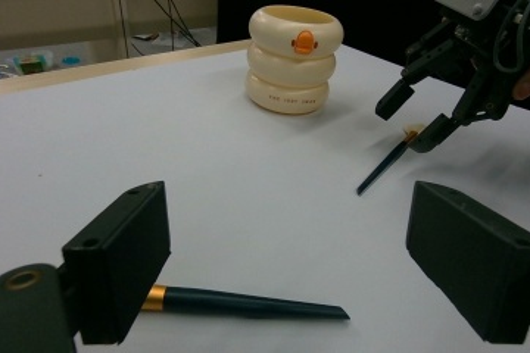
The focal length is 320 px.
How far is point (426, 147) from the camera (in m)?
0.289
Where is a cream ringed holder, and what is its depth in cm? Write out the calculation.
Location: (293, 63)
Opposite edges: (247, 57), (334, 62)
Size in pixels = √((334 − 247)² + (62 − 57)²) = 87 px
Physical size ≈ 9.5 cm
Distance = focal length × physical size ÷ size in pixels = 320 × 9.5 ÷ 87 = 34.9 cm
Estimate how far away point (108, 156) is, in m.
0.276
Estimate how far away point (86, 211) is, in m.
0.224
